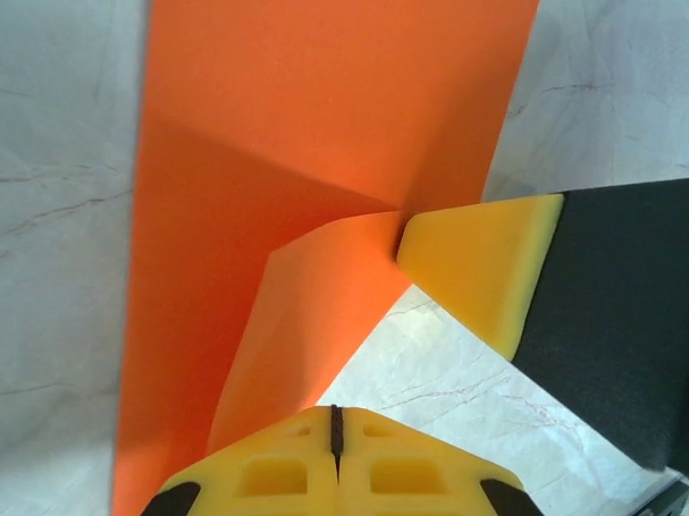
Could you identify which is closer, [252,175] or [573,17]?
[252,175]

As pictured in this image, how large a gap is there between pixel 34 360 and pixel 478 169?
11.6 cm

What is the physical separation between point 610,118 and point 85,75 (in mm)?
165

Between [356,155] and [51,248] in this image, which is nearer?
[51,248]

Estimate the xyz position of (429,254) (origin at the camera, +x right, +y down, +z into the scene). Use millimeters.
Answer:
(20, -1, 108)

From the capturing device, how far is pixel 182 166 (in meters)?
0.08

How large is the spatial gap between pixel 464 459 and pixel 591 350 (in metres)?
0.04

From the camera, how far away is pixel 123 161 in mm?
77

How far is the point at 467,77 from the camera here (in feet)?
0.38

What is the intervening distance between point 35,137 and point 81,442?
5.9cm

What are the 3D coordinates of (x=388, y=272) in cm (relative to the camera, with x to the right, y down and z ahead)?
(1.2, 0.4, 11.8)

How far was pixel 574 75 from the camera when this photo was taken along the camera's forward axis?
14.2cm

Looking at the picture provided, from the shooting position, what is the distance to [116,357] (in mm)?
86

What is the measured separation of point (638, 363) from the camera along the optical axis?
81mm

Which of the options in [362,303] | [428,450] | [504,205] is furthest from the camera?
[362,303]

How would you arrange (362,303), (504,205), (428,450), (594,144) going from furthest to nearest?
(594,144)
(362,303)
(504,205)
(428,450)

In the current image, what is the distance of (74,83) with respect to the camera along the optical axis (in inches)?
2.74

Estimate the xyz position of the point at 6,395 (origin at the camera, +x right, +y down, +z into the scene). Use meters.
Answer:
(-0.060, 0.024, 0.077)

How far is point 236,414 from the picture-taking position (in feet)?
0.34

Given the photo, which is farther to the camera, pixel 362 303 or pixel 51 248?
pixel 362 303

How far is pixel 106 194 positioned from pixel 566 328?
88 mm

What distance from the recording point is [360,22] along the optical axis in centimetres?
9.4

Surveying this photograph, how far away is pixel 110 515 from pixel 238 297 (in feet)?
0.18
